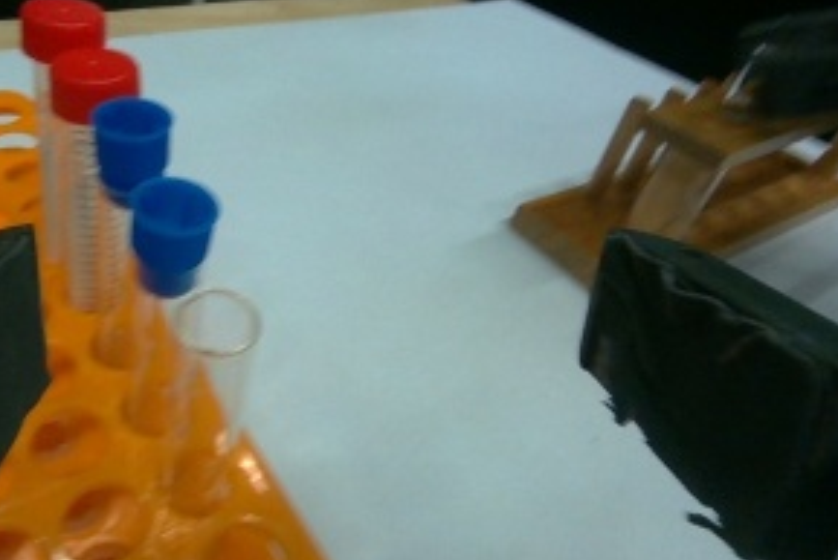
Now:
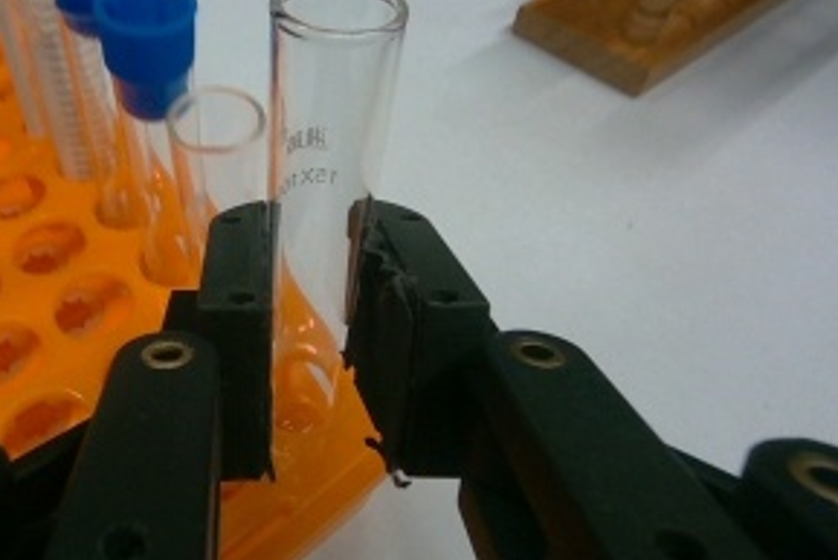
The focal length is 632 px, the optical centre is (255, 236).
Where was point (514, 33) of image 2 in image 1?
[512, 227]
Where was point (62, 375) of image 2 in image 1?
[25, 507]
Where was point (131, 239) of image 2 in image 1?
[119, 379]
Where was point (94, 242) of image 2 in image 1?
[84, 374]
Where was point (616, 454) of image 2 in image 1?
on the gripper
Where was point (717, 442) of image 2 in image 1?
out of view
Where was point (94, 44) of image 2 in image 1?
[124, 213]
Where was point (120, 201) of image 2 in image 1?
[116, 337]
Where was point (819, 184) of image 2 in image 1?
hidden
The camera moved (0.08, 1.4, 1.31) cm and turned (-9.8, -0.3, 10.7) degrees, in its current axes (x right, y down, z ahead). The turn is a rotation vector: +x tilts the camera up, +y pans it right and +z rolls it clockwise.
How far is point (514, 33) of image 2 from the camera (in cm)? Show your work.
In image 1: (512, 227)
Lens distortion: small
Corrected for the turn = (512, 227) rotated by (9.8, 0.3, -10.7) degrees = (506, 68)
Parallax in y = 68 - 33 = 35 px
Pixels from centre = 68 - 236 = -168 px
Depth = (focal length · move down - pixels from centre · move ahead) / parallax = (632 · 1.4 - (-168) · 1.31) / 35 = (884.8 - (-220.08)) / 35 = 1104.88 / 35 = 31.6 cm
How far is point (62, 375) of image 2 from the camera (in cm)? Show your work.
In image 1: (25, 507)
Lens distortion: small
Corrected for the turn = (25, 507) rotated by (9.8, 0.3, -10.7) degrees = (84, 421)
Parallax in y = 421 - 375 = 46 px
Pixels from centre = 421 - 236 = 185 px
Depth = (focal length · move down - pixels from centre · move ahead) / parallax = (632 · 1.4 - 185 · 1.31) / 46 = (884.8 - 242.35) / 46 = 642.45 / 46 = 14.0 cm
